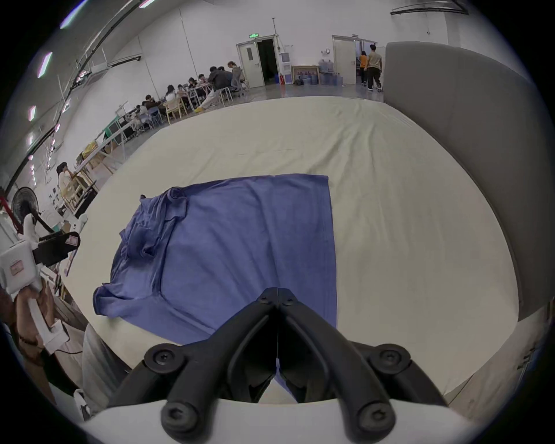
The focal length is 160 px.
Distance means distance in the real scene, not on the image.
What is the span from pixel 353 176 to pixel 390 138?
326 millimetres

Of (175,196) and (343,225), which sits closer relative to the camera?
(343,225)

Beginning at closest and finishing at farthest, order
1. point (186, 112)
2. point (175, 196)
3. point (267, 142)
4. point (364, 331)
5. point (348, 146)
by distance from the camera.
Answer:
point (364, 331) < point (175, 196) < point (348, 146) < point (267, 142) < point (186, 112)

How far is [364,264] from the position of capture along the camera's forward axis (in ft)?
0.76

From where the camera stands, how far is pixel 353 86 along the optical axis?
421.0 cm

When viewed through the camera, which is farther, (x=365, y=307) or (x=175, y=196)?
(x=175, y=196)

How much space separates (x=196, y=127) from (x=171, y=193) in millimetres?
742

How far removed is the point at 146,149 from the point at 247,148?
36.57 inches

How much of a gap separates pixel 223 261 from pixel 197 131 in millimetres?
840

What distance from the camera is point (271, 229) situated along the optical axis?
11.34 inches

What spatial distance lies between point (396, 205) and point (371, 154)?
0.666 ft

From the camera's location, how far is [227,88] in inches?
140.38

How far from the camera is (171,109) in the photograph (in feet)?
11.91

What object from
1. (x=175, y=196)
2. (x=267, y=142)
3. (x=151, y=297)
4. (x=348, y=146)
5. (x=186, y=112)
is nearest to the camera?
(x=151, y=297)

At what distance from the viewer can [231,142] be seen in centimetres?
55.5

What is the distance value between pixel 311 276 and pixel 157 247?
318mm

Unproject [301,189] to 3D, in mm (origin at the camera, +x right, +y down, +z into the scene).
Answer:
(50, -67, 334)

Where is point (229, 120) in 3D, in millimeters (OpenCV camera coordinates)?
(-265, -561, 770)

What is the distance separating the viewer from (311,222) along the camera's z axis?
289mm

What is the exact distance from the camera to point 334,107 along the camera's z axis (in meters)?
0.71

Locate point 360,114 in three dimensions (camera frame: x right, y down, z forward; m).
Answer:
(0.413, -0.541, 0.638)

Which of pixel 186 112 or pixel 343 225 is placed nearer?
pixel 343 225

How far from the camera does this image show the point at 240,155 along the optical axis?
477mm
